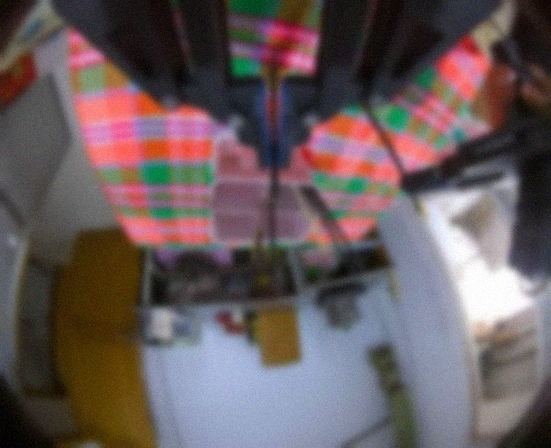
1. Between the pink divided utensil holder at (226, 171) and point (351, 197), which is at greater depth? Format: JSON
{"result": "point (351, 197)"}
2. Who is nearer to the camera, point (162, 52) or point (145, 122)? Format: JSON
{"result": "point (162, 52)"}
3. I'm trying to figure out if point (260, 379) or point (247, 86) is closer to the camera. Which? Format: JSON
{"result": "point (247, 86)"}
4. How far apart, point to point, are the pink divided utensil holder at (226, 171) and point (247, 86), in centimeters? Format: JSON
{"result_cm": 20.5}
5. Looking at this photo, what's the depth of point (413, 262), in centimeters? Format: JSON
{"result_cm": 122.0}
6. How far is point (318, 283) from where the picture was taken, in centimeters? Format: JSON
{"result_cm": 138.7}
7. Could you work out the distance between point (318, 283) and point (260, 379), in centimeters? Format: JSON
{"result_cm": 89.5}
